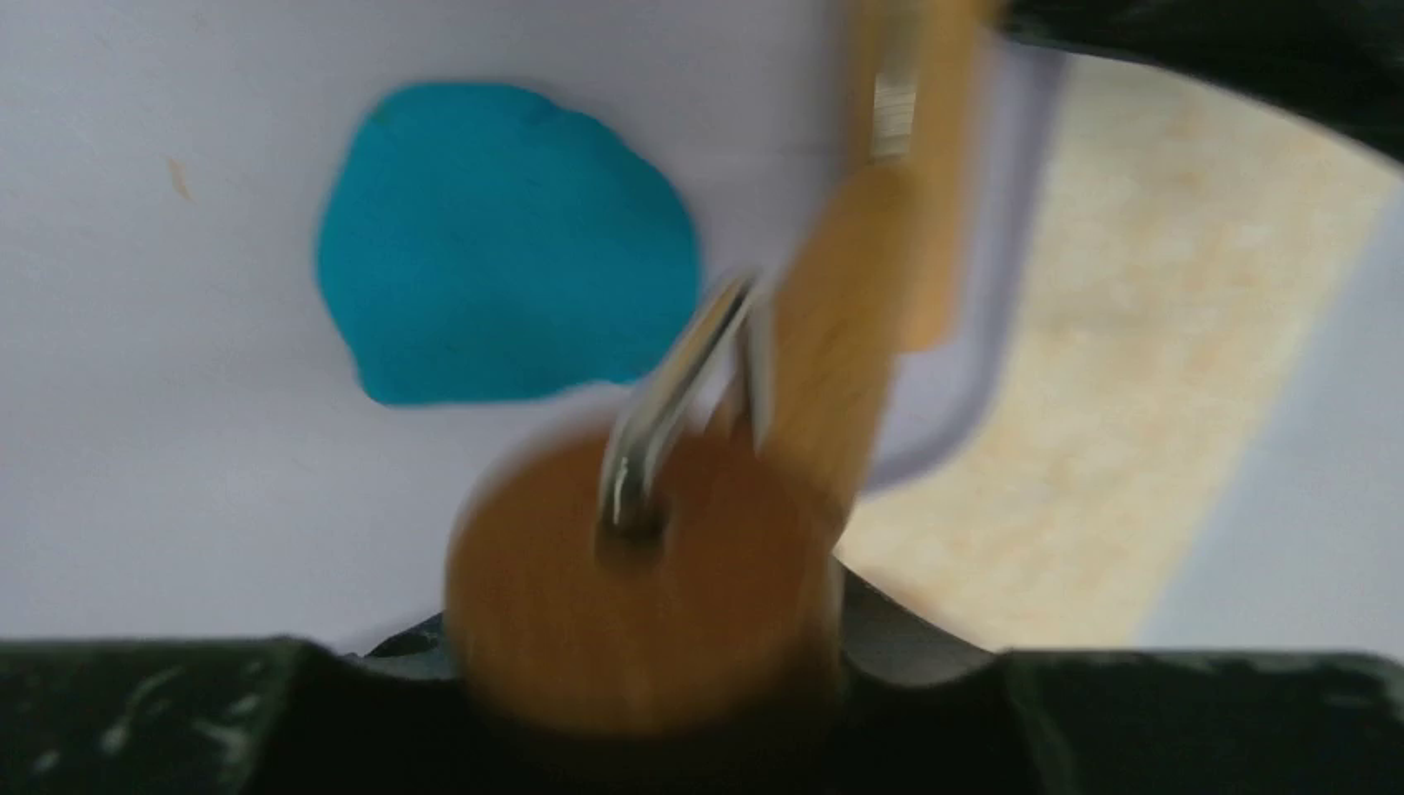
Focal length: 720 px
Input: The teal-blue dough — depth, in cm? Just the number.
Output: 16.6
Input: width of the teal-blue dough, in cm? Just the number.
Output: 8.5
